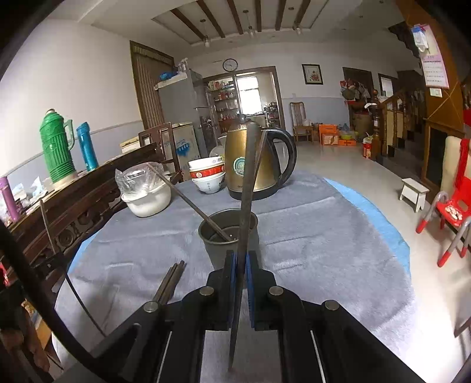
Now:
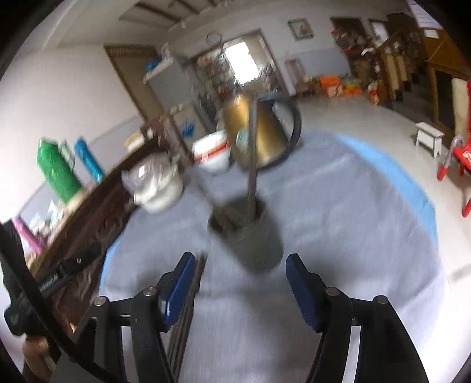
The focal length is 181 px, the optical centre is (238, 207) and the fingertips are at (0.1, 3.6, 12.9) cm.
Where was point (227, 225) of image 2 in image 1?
[215, 235]
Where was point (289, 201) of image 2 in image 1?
[274, 227]
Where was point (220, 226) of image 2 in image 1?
[208, 235]
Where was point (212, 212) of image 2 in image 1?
[204, 223]
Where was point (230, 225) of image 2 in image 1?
[218, 236]
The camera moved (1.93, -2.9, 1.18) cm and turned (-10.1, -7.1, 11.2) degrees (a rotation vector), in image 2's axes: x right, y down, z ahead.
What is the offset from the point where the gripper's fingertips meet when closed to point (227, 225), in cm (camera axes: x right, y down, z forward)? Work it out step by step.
Match in image 1: (215, 235)
Lens distortion: small
Without the rotation = (215, 235) rotated by (10.1, 7.1, -11.2) degrees = (240, 205)
Shift in y = 205 - 225 = -20 px
Pixels from centre = 205 - 207 = -2 px
Depth = (focal length * move down - pixels from centre * move ahead) / shift = (181 * (-2.9) - (-2) * 1.18) / (-20) = (-524.9 - (-2.36)) / (-20) = -522.54 / (-20) = 26.1 cm
Right of the camera = (x - centre x) * depth / focal length = (227 - 238) * 26.1 / 181 = -1.6 cm
Down from the camera = (y - centre y) * depth / focal length = (225 - 207) * 26.1 / 181 = 2.6 cm
Offset = (right, down, depth) - fingertips = (-1.6, 2.6, 26.1) - (0.1, 3.6, 12.9) = (-1.7, -1.0, 13.2) cm
Between the fingers? no
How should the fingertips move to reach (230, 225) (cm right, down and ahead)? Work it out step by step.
Match in image 1: (218, 236)
Lens distortion: small
Without the rotation = (218, 236) rotated by (10.1, 7.1, -11.2) degrees = (243, 205)
Shift in y = 205 - 225 = -20 px
Pixels from centre = 205 - 207 = -2 px
Depth = (focal length * move down - pixels from centre * move ahead) / shift = (181 * (-2.9) - (-2) * 1.18) / (-20) = (-524.9 - (-2.36)) / (-20) = -522.54 / (-20) = 26.1 cm
Right of the camera = (x - centre x) * depth / focal length = (230 - 238) * 26.1 / 181 = -1.2 cm
Down from the camera = (y - centre y) * depth / focal length = (225 - 207) * 26.1 / 181 = 2.6 cm
Offset = (right, down, depth) - fingertips = (-1.2, 2.6, 26.1) - (0.1, 3.6, 12.9) = (-1.3, -1.0, 13.2) cm
Between the fingers? no
